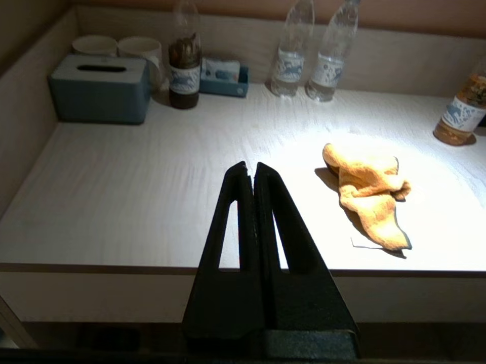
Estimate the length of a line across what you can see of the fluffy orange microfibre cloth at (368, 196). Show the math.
Actual size ≈ 11.6 cm
Endpoints: (343, 206), (408, 181)
Size in the image = √((408 − 343)² + (206 − 181)²) = 70 px
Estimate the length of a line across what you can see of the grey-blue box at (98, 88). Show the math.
Actual size ≈ 13.0 cm
Endpoints: (97, 122), (100, 56)
Size in the image = √((100 − 97)² + (122 − 56)²) = 66 px
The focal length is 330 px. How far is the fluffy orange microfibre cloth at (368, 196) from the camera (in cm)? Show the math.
Distance from the camera = focal length × actual size ÷ size in the image = 330 × 11.6 ÷ 70 = 54.7 cm
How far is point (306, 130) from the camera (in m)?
0.686
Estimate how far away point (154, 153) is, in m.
0.586
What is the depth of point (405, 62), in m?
0.792
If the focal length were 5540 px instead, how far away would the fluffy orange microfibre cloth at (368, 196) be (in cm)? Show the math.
Distance from the camera = focal length × actual size ÷ size in the image = 5540 × 11.6 ÷ 70 = 918.1 cm
